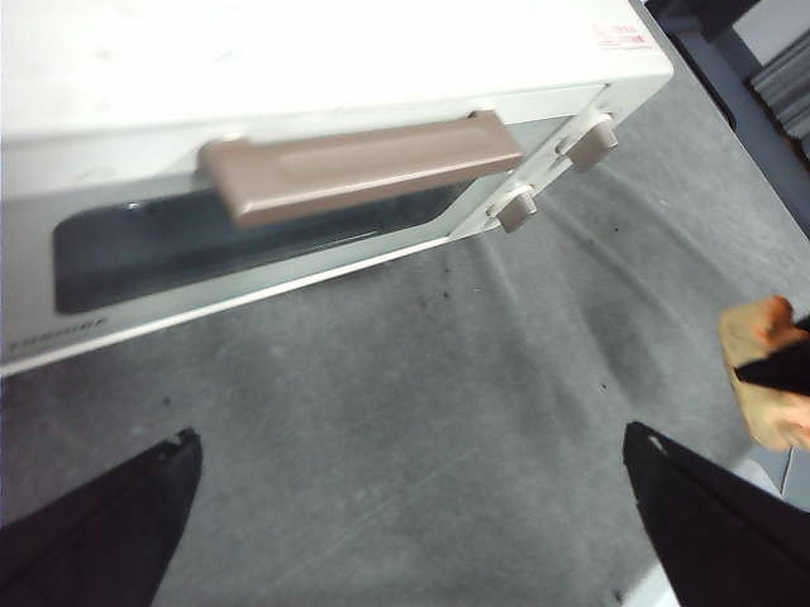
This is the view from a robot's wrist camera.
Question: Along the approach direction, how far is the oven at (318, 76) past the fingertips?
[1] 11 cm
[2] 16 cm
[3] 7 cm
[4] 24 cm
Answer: [1] 11 cm

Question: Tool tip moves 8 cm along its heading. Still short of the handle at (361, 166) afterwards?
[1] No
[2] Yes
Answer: [2] Yes

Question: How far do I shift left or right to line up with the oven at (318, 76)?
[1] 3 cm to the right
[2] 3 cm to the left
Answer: [2] 3 cm to the left

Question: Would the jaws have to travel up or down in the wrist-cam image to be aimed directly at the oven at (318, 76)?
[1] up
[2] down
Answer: [1] up

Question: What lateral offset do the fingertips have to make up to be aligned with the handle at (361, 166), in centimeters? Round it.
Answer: 2 cm to the left

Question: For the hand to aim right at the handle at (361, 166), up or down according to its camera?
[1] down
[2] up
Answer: [2] up

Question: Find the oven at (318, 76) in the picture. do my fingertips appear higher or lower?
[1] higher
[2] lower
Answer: [2] lower

